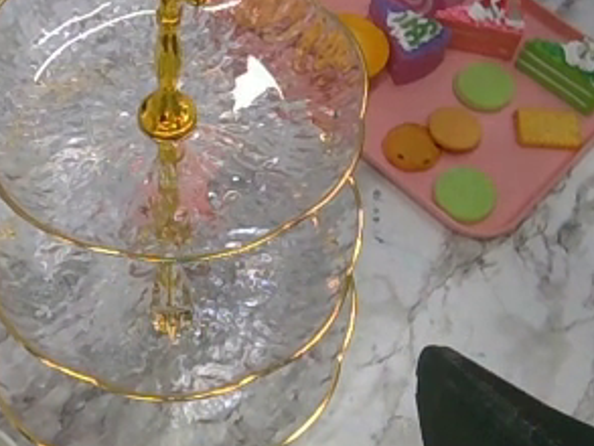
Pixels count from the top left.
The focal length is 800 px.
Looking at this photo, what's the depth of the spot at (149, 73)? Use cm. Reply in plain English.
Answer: It's roughly 33.4 cm from the lens.
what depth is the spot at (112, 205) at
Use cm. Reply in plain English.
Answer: 30.0 cm from the camera.
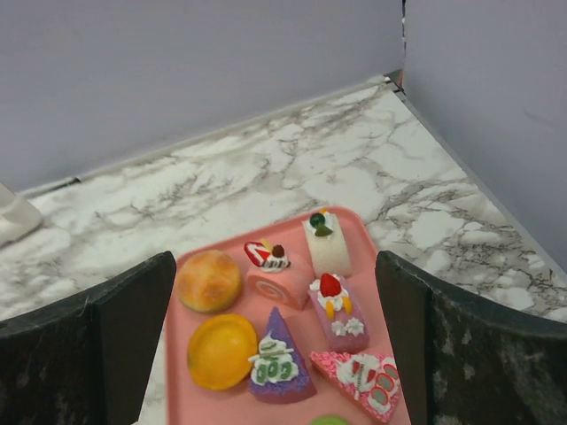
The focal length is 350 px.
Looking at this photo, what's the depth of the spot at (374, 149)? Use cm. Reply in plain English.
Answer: It's roughly 44.9 cm from the lens.
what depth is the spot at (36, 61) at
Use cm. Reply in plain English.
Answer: 42.6 cm from the camera.
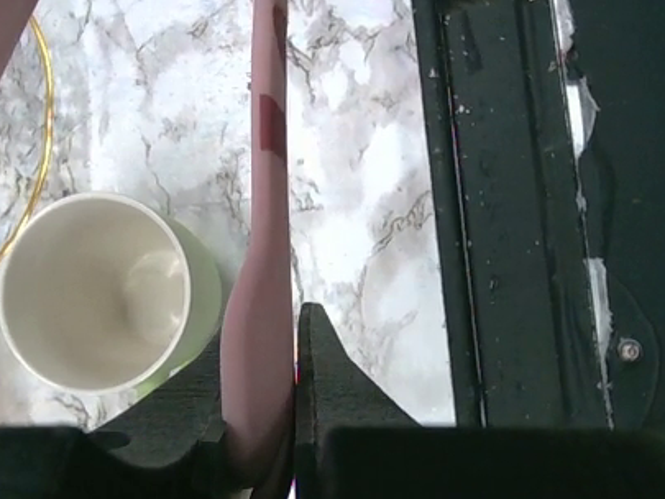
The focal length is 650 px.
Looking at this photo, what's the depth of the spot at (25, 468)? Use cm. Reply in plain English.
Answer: It's roughly 3.3 cm from the lens.
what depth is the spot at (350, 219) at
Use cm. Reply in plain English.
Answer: 35.4 cm from the camera.
